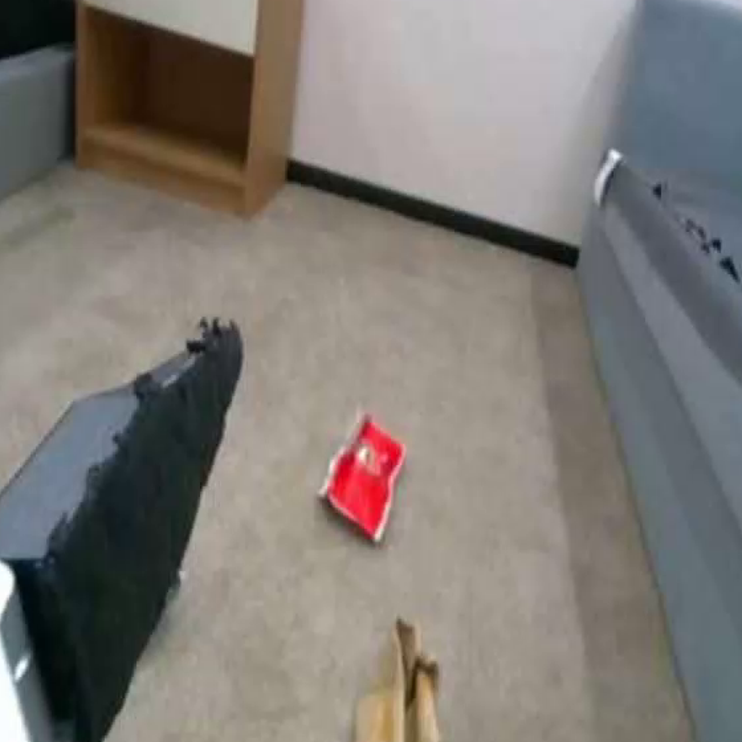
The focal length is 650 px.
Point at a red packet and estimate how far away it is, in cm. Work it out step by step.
Pixel: (363, 469)
Endpoints: (335, 454), (392, 493)
Size in the image = sqrt((392 - 335)^2 + (493 - 454)^2) = 69 px
Physical size: about 8.9 cm
Depth = focal length * physical size / size in the image = 650 * 8.9 / 69 = 83.8 cm
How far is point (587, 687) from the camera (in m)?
0.684
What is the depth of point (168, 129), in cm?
159.3
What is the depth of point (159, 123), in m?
1.610
